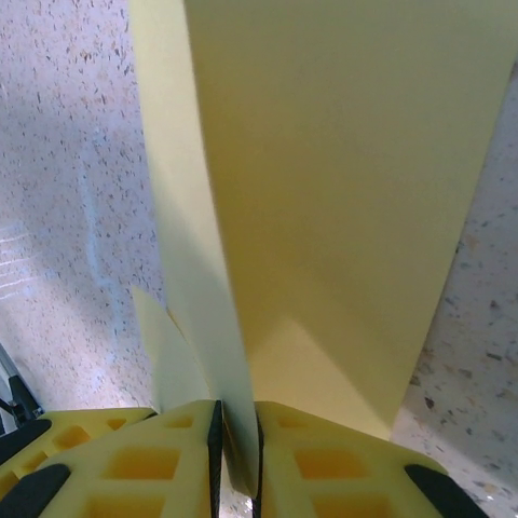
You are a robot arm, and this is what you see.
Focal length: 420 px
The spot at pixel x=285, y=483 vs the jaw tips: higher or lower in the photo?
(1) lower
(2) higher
1

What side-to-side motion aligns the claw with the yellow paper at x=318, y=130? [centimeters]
1.7 cm right.

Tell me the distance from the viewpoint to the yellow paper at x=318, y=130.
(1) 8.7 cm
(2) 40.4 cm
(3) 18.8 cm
1

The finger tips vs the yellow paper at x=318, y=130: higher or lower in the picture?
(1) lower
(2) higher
1

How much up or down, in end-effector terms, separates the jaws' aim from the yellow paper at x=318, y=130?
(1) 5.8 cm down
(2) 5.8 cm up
2

